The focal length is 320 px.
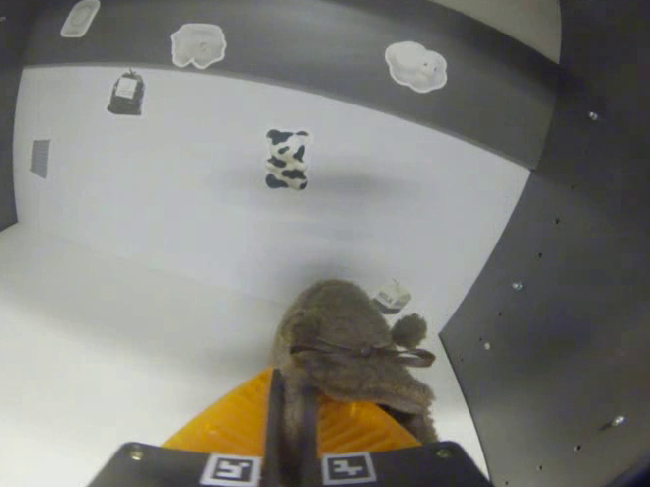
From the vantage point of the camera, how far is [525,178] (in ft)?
0.79

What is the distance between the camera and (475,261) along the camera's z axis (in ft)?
0.93

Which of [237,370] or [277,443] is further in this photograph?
[237,370]

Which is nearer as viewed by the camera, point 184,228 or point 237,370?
point 237,370

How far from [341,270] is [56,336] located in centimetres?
24.8

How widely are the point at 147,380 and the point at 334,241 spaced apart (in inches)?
7.59

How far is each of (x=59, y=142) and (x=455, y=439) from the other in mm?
457

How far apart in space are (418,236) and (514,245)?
8.9cm

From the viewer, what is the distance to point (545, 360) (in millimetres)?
165

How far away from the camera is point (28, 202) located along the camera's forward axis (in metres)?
0.24

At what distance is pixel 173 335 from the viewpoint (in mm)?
217

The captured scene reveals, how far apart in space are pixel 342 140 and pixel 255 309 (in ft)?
0.60

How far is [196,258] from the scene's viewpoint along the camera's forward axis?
0.896 ft

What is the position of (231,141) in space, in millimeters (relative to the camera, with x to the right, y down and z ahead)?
(-72, -91, 227)

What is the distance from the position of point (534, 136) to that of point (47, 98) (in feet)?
1.50

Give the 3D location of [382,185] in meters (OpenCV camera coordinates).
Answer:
(0.047, -0.052, 0.249)

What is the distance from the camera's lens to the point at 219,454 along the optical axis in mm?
64

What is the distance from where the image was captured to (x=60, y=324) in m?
0.17

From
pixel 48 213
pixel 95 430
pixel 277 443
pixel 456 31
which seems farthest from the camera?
pixel 48 213

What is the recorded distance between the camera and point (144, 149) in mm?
224

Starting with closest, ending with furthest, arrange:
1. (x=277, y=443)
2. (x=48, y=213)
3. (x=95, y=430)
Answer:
1. (x=277, y=443)
2. (x=95, y=430)
3. (x=48, y=213)

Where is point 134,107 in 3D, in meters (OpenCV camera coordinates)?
(-0.155, -0.129, 0.206)

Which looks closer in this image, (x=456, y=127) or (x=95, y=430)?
(x=95, y=430)
